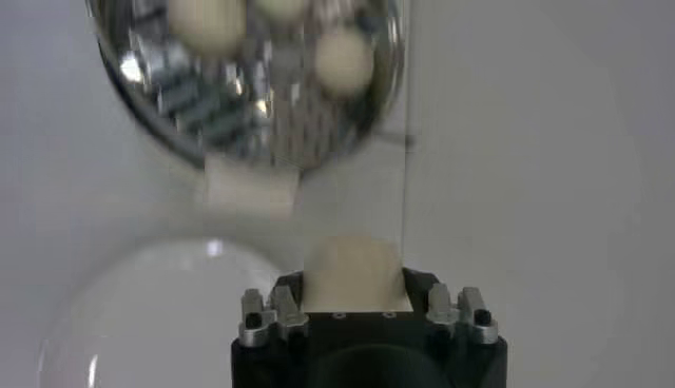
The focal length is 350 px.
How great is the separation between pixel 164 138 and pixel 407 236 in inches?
16.94

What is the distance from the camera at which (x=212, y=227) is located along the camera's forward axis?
18.96 inches

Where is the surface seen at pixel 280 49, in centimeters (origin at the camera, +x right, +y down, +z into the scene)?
(-6.9, -17.4, 39.7)

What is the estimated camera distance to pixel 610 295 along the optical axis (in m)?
0.418

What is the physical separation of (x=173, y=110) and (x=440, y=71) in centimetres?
46.4

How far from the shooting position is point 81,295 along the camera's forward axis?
1.283 ft

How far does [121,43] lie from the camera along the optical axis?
0.321 m

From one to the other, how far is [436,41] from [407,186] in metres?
0.272

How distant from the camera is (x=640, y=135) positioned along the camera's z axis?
401 millimetres

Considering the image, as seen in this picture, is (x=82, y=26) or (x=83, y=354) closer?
(x=83, y=354)

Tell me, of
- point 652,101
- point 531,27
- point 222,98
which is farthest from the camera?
point 531,27

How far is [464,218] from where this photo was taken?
52.5cm

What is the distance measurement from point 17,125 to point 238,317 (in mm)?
350

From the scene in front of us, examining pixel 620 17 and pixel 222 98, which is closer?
pixel 222 98

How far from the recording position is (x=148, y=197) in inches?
17.71

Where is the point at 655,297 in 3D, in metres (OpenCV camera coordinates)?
(0.376, 0.116, 0.410)

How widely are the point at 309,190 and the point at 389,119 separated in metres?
0.208

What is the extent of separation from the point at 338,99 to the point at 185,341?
1.198 ft

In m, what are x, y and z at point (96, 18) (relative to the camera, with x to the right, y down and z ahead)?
(-0.200, -0.149, 0.282)

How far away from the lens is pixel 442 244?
21.59 inches

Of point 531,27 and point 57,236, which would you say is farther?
point 531,27

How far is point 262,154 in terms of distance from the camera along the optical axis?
376mm

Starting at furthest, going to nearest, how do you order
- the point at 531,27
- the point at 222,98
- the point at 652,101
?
1. the point at 531,27
2. the point at 652,101
3. the point at 222,98
